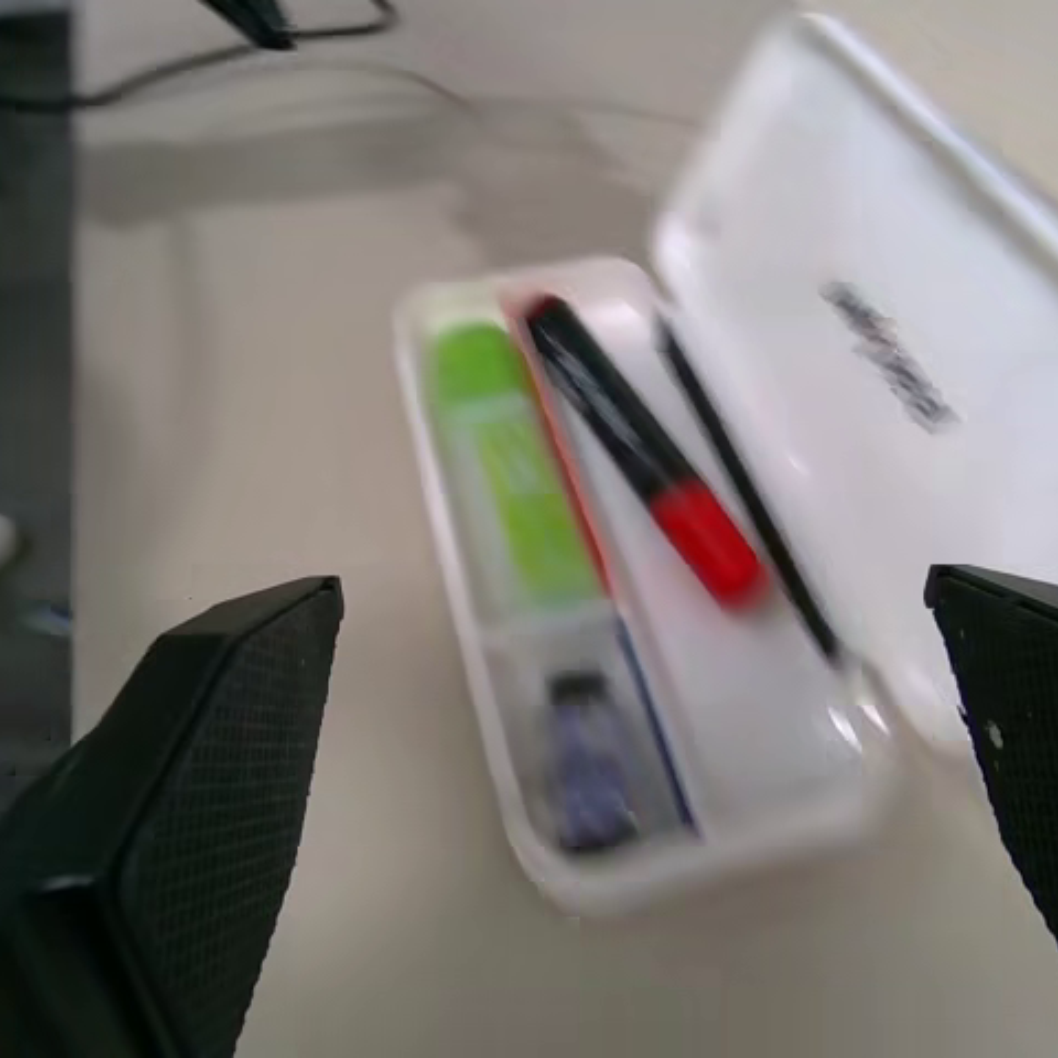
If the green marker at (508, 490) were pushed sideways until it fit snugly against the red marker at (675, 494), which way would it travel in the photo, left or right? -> right
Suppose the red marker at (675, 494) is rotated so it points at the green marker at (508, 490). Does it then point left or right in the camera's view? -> left
